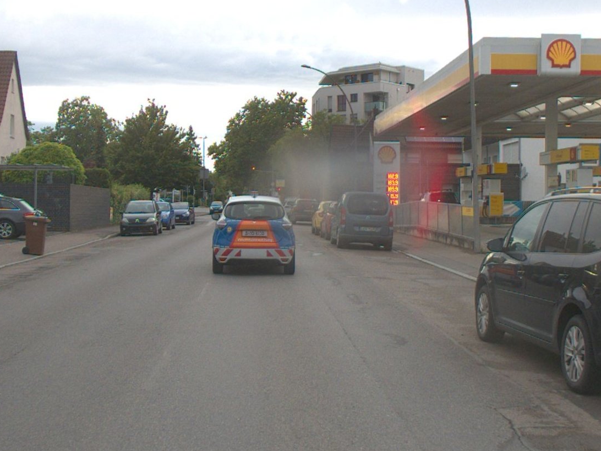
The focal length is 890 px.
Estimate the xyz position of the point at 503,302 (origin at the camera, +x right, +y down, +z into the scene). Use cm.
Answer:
(213, 77, 948)

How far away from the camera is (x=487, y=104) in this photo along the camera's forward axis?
36906 millimetres

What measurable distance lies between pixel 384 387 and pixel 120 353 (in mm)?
2978

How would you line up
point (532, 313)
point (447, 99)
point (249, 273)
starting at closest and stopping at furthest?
point (532, 313) → point (249, 273) → point (447, 99)

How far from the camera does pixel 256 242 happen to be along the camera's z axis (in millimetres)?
17351

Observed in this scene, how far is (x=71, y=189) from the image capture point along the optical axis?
37914 millimetres

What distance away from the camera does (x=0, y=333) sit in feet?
34.8

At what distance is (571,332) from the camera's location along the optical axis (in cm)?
778

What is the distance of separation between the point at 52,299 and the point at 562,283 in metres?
8.84

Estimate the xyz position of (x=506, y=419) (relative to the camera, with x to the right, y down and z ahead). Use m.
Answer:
(1.46, 1.31, 6.42)

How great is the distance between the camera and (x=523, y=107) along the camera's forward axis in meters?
36.6

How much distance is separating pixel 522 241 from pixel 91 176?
4082cm

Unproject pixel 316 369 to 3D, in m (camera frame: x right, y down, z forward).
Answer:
(0.15, 1.24, 8.08)

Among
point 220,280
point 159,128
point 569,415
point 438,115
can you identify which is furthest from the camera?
point 159,128

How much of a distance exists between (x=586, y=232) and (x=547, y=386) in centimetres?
129

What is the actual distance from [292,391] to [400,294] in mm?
7641

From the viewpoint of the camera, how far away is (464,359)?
8816 mm

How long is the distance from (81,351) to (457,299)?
730cm

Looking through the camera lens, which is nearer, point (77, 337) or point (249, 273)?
point (77, 337)

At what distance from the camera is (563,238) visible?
837 centimetres

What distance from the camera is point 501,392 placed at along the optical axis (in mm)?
7230

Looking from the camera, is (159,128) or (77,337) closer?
(77,337)
